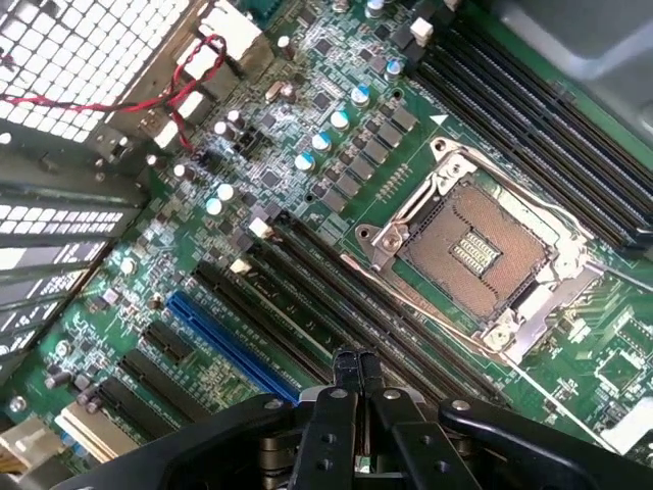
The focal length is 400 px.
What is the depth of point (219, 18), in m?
0.171
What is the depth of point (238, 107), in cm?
20.2
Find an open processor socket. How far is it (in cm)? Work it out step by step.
Pixel: (481, 249)
Endpoints: (408, 197), (559, 306)
Apparent span = √((559 − 408)² + (306 − 197)²) = 186 px
Physical span ≈ 8.6 cm
Depth = focal length × physical span ÷ apparent span = 400 × 8.6 ÷ 186 = 18.5 cm
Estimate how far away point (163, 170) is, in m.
0.206
